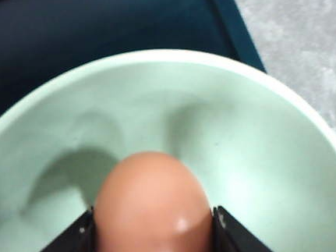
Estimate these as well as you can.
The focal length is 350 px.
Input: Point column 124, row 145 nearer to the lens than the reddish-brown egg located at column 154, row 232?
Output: no
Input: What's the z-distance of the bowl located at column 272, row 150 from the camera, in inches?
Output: around 5.3 inches
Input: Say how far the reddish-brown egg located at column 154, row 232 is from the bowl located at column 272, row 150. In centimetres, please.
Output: around 5.6 centimetres
